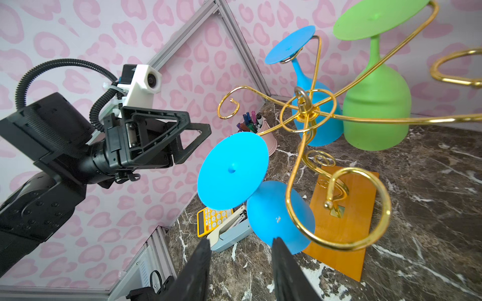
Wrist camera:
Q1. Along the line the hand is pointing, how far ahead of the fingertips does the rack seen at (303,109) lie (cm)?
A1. 11.1

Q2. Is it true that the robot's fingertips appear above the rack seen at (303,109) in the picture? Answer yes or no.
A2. no

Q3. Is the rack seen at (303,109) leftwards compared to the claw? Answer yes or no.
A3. no

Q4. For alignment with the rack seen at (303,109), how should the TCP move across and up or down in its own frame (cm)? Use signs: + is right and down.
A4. (6.4, -4.6)

